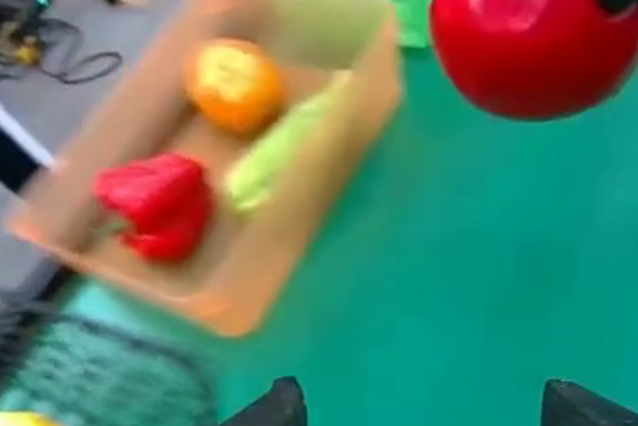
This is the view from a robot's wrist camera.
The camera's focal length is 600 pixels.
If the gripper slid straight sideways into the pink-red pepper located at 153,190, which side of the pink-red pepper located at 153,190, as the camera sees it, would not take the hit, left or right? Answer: Left
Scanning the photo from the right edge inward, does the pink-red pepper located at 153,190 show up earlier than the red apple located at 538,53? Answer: No
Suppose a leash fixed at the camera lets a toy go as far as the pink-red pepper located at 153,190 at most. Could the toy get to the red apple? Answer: Yes
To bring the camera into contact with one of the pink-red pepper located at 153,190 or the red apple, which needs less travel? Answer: The red apple
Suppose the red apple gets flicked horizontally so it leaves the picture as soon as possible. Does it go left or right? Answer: Right
